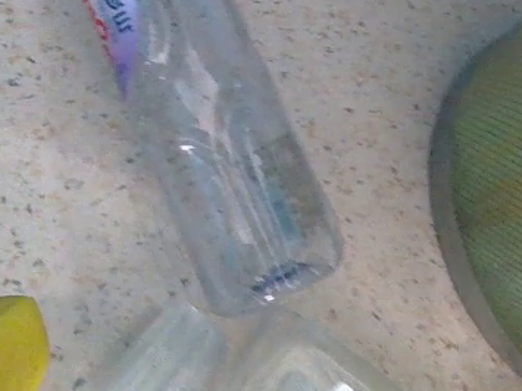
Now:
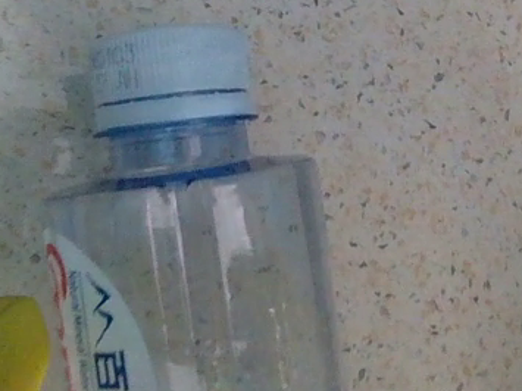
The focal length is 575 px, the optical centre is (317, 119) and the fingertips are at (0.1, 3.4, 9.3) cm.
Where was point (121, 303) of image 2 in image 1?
out of view
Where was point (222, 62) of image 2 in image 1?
out of view
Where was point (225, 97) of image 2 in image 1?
out of view
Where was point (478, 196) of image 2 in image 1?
out of view
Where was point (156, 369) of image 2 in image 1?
out of view
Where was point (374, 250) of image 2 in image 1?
[271, 4]
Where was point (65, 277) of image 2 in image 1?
out of view
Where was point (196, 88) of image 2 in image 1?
out of view
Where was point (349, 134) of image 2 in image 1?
out of view
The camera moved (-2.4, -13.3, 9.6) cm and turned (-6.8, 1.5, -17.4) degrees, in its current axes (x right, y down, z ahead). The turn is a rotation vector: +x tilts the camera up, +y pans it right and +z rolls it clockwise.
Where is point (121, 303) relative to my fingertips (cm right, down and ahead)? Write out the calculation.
Same point in image 1: out of view, so can't triangulate
Estimated depth ≈ 9.3 cm
Right of the camera = (x − centre x) × depth / focal length = (121 − 317) × 9.3 / 575 = -3.2 cm
Down from the camera = (y − centre y) × depth / focal length = (303 − 119) × 9.3 / 575 = 3.0 cm
From the fingertips = (right, down, depth) − fingertips = (-3.2, 3.0, 9.3) − (0.1, 3.4, 9.3) = (-3.3, -0.4, 0.0) cm
Between the fingers? maybe
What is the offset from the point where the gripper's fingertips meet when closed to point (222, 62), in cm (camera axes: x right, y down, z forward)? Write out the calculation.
Same point in image 1: out of view, so can't triangulate
Estimated depth ≈ 10.9 cm
Right of the camera = (x − centre x) × depth / focal length = (222 − 317) × 10.9 / 575 = -1.8 cm
Down from the camera = (y − centre y) × depth / focal length = (62 − 119) × 10.9 / 575 = -1.1 cm
From the fingertips = (right, down, depth) − fingertips = (-1.8, -1.1, 10.9) − (0.1, 3.4, 9.3) = (-1.9, -4.5, 1.6) cm
Between the fingers? no
